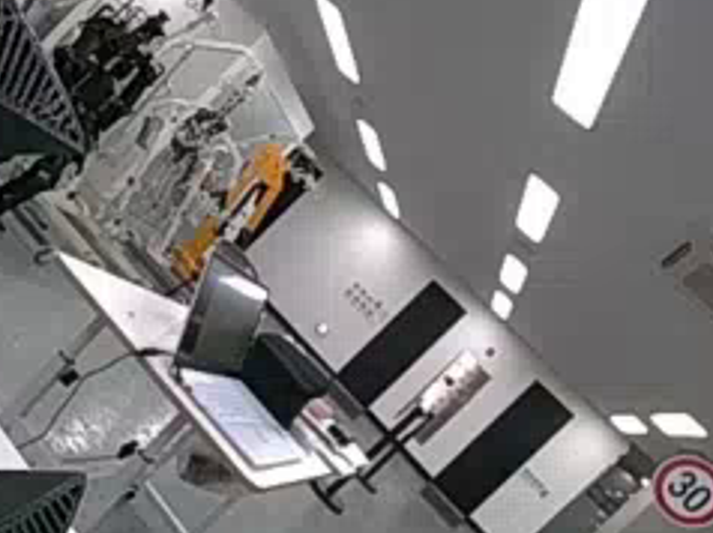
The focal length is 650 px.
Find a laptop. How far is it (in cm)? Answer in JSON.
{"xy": [229, 303], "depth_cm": 133.3}
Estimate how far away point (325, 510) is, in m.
4.40
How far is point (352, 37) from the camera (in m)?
5.36
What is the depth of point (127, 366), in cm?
338.4
